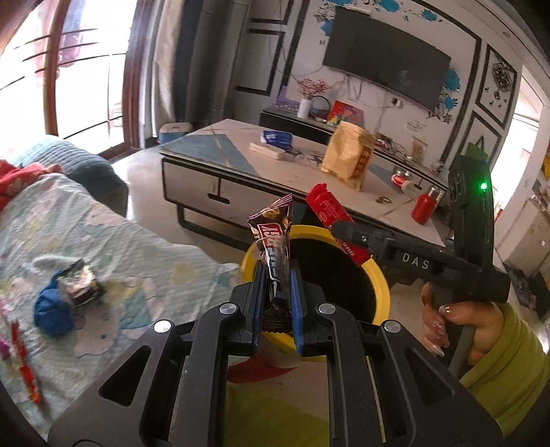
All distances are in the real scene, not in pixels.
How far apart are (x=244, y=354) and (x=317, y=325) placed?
1.15 inches

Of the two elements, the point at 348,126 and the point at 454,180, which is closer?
the point at 454,180

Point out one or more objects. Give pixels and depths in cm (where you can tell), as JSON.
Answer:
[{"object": "tan bag", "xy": [347, 158], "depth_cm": 78.3}, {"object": "yellow-rimmed bin", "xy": [382, 292], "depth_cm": 34.2}, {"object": "bed", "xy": [138, 248], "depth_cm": 23.3}, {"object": "red wrapper", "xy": [24, 364]}, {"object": "brown snack wrapper", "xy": [273, 248], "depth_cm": 11.4}, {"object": "blue crumpled wad", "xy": [52, 315]}]

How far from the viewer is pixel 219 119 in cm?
204.7

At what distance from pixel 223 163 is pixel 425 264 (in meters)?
0.764

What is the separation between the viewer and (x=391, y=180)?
3.598ft

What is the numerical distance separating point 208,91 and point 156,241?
7.123ft

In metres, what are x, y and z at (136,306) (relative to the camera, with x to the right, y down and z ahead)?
(-0.149, 0.094, 0.177)

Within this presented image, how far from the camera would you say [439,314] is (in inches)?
5.10

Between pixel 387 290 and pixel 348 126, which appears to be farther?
pixel 348 126

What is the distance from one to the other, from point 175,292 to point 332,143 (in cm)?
80.5

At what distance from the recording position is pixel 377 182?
100.6 cm

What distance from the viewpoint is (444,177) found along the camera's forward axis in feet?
5.828

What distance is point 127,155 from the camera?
5.148 ft

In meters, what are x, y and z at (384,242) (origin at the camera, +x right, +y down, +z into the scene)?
(0.080, 0.017, 0.139)

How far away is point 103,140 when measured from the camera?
1.332 m

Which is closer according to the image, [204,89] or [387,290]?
[387,290]

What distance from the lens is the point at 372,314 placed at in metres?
0.328
